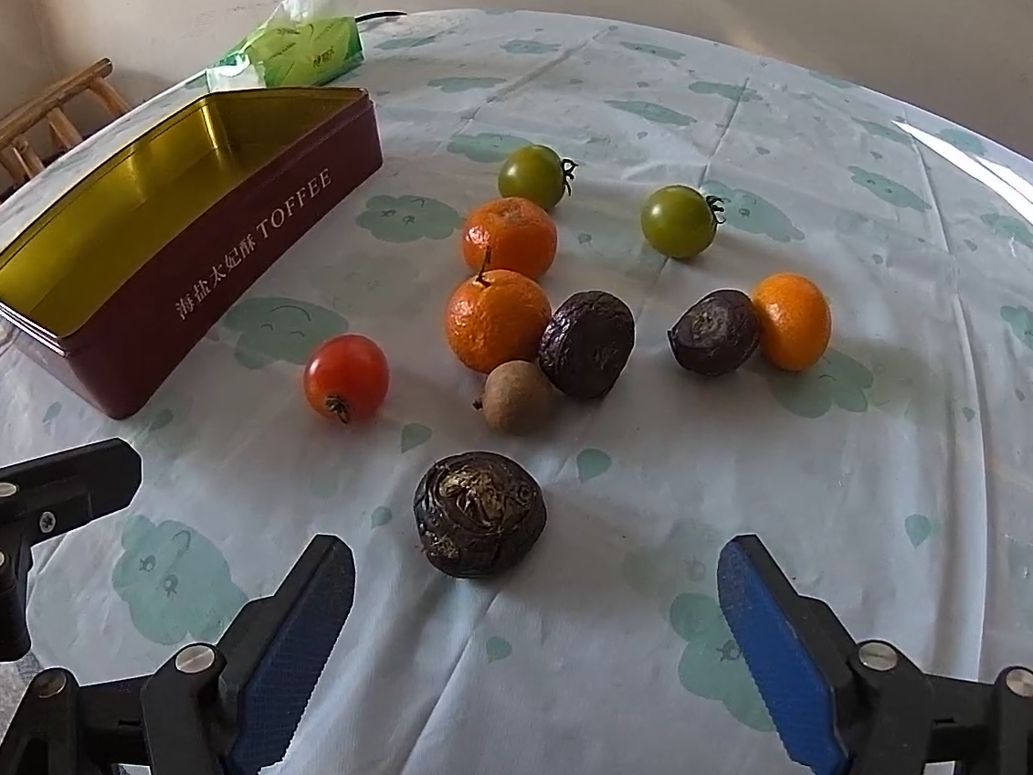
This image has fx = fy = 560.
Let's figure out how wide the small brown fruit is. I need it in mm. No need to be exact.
25

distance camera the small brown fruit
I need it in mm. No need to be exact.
187

